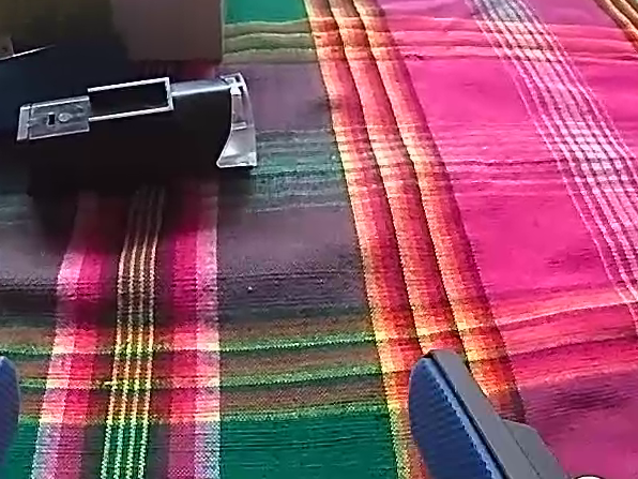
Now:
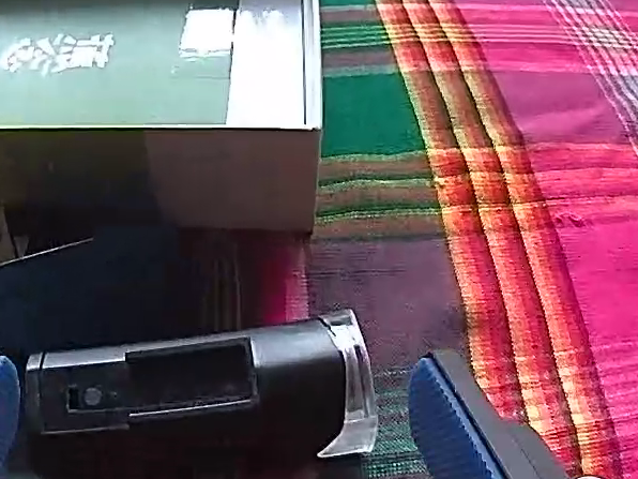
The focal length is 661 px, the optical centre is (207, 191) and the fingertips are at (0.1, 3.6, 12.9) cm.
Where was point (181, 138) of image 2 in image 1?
out of view
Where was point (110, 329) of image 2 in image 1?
[78, 95]
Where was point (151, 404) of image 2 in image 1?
[103, 114]
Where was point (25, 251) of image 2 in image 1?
[23, 52]
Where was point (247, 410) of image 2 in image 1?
[166, 114]
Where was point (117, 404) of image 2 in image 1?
[81, 118]
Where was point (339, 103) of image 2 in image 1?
out of view
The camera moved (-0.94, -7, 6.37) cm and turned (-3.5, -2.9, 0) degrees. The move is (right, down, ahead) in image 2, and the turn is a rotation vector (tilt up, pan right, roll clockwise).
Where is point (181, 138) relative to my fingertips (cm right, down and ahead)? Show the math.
Same point in image 1: out of view, so can't triangulate
Depth by eye ~ 14.2 cm
Right of the camera = (x - centre x) * depth / focal length = (181 - 207) * 14.2 / 661 = -0.6 cm
Down from the camera = (y - centre y) * depth / focal length = (138 - 191) * 14.2 / 661 = -1.1 cm
From the fingertips = (right, down, depth) - fingertips = (-0.6, -1.1, 14.2) - (0.1, 3.6, 12.9) = (-0.7, -4.7, 1.3) cm
Between the fingers? no
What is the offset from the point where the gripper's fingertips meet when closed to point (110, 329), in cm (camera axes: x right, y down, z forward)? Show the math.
Same point in image 1: (78, 95)
Lens distortion: small
Without the rotation = (78, 95) rotated by (3.5, 2.9, 0) degrees = (111, 54)
Disparity in y = 54 - 329 = -275 px
Pixels from centre = 54 - 191 = -137 px
Depth = (focal length * move down - pixels from centre * move ahead) / disparity = (661 * (-7) - (-137) * 6.37) / (-275) = (-4627 - (-872.69)) / (-275) = -3754.31 / (-275) = 13.7 cm
Right of the camera = (x - centre x) * depth / focal length = (110 - 207) * 13.7 / 661 = -2.0 cm
Down from the camera = (y - centre y) * depth / focal length = (329 - 191) * 13.7 / 661 = 2.9 cm
From the fingertips = (right, down, depth) - fingertips = (-2.0, 2.9, 13.7) - (0.1, 3.6, 12.9) = (-2.1, -0.7, 0.8) cm
Between the fingers? maybe
